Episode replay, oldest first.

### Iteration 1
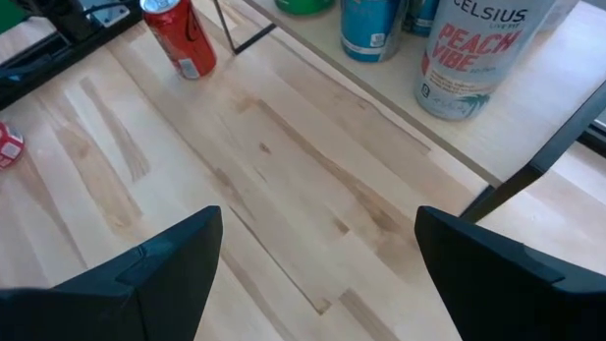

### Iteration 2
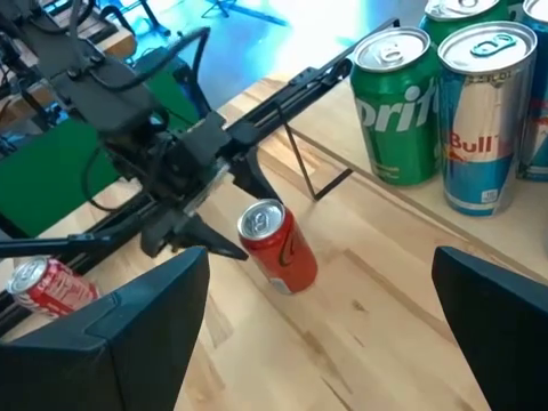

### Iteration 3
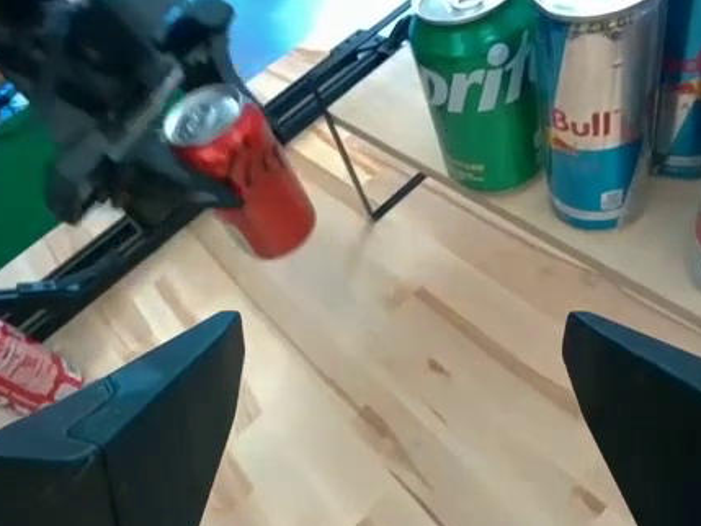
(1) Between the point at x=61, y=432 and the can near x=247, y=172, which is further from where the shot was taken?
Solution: The can near x=247, y=172
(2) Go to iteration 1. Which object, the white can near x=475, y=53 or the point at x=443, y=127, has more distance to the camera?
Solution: The point at x=443, y=127
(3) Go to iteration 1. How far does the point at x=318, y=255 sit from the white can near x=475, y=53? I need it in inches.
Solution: 9.9 inches
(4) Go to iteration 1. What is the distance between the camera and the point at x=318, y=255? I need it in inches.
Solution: 14.2 inches
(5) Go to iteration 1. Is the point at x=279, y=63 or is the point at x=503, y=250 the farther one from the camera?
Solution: The point at x=279, y=63
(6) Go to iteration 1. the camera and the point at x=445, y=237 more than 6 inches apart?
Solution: No
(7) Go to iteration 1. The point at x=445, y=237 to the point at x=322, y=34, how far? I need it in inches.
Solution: 10.2 inches
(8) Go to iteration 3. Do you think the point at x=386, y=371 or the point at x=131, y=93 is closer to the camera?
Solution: The point at x=131, y=93
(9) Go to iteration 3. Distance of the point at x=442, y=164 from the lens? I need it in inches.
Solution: 14.4 inches
